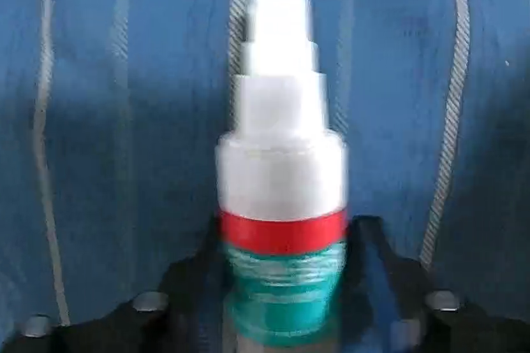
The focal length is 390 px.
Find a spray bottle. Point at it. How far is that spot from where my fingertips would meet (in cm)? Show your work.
Where the fingertips would meet: pixel (292, 225), depth ≈ 13.1 cm
Spray bottle: pixel (282, 167), depth ≈ 8.6 cm
Ahead = object depth - fingertip depth = 8.6 - 13.1 = -4.5 cm
Right of the fingertips ≈ -0.2 cm
Down from the fingertips ≈ -2.5 cm
Total distance = √(ahead² + right² + down²) = √((-4.5)² + (-0.2)² + (-2.5)²) = 5.2 cm
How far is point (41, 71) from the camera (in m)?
0.10
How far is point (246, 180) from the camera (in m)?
0.09
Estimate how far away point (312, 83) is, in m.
0.09
